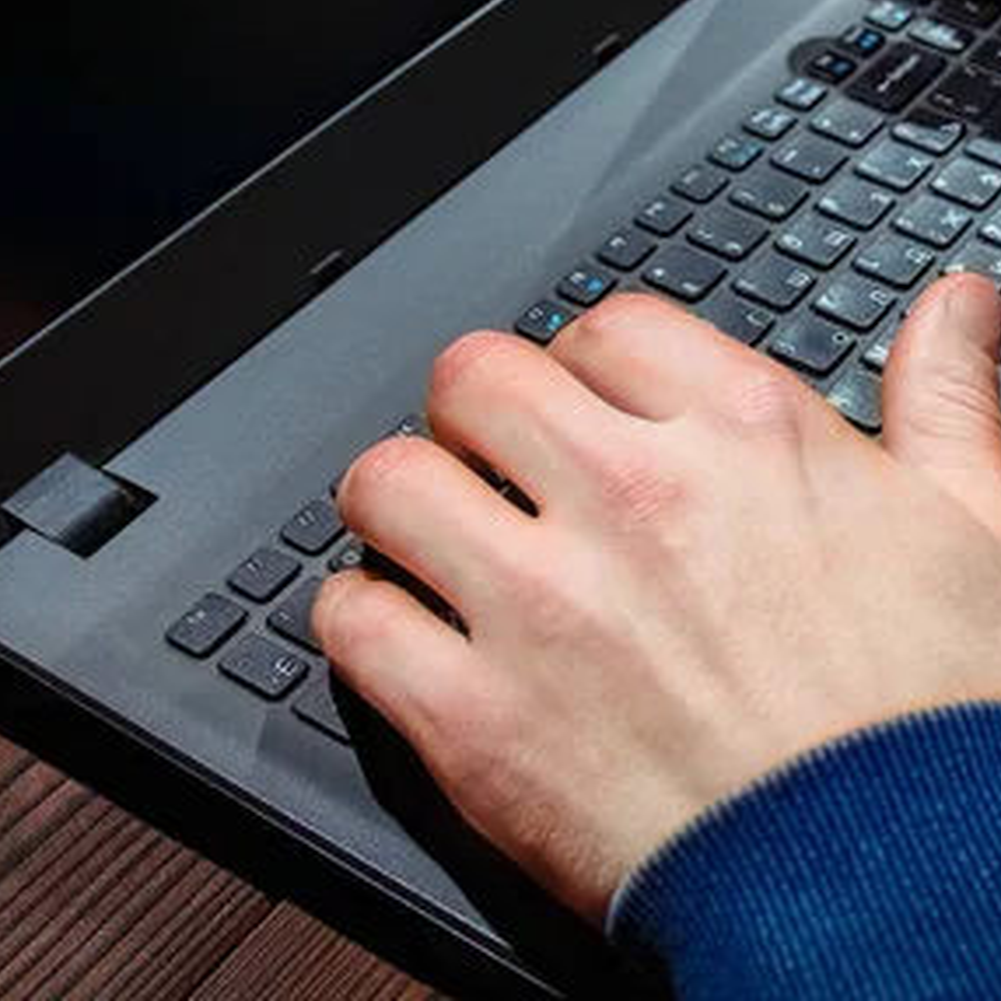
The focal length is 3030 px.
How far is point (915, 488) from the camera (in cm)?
53.5
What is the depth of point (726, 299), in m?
0.611
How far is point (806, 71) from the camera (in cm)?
67.4
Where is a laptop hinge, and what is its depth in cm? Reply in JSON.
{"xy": [75, 505], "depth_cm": 56.8}
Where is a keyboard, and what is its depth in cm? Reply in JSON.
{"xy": [859, 232], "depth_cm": 62.8}
